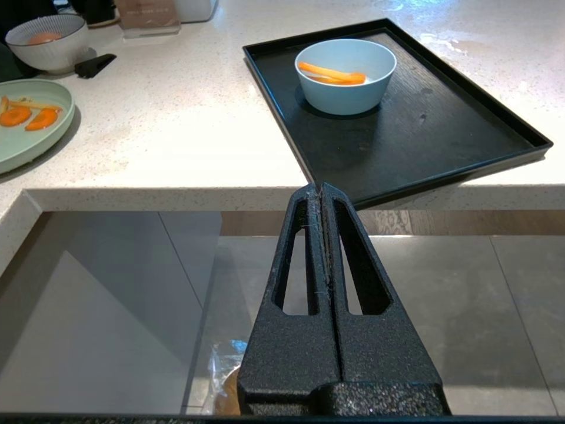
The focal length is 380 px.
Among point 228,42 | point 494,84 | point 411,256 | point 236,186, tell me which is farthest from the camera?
point 411,256

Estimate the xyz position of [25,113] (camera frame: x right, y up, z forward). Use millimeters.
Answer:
(-346, 133, 517)

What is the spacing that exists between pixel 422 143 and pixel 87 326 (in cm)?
52.7

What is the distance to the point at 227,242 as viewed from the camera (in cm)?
140.3

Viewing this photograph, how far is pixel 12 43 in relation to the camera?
555 mm

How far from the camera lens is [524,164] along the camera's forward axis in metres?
0.41

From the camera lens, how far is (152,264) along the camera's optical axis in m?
0.78

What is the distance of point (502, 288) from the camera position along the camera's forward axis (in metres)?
1.21

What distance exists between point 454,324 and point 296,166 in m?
0.96

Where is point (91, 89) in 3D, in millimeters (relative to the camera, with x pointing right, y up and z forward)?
(-285, 183, 575)

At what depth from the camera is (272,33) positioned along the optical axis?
674mm

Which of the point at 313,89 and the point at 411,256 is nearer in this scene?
the point at 313,89

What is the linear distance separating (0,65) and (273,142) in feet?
1.58

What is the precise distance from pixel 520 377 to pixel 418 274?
0.39 meters

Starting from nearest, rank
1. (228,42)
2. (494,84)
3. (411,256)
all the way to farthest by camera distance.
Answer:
1. (494,84)
2. (228,42)
3. (411,256)

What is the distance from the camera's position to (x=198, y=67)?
603 mm

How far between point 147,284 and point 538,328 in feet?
3.60

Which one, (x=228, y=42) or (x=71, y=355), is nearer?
(x=71, y=355)

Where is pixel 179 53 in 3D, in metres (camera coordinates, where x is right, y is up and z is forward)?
(-0.170, 0.263, 0.640)

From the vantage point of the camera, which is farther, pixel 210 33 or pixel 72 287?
pixel 210 33

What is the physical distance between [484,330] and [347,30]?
95.3 centimetres

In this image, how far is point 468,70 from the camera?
54.7 centimetres

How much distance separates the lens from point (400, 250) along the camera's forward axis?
1335mm
